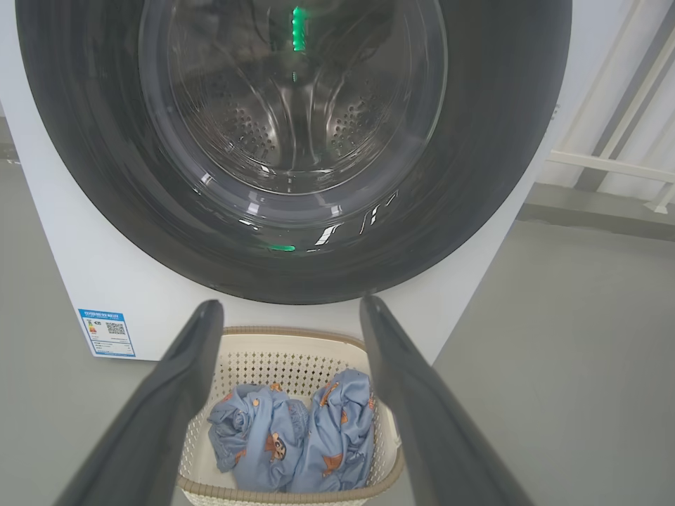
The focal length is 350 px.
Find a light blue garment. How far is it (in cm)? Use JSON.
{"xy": [337, 457], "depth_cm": 42.1}
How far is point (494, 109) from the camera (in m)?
0.316
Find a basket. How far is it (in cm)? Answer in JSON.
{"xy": [293, 357], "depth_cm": 54.5}
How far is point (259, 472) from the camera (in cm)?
42.3
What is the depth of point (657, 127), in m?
1.213
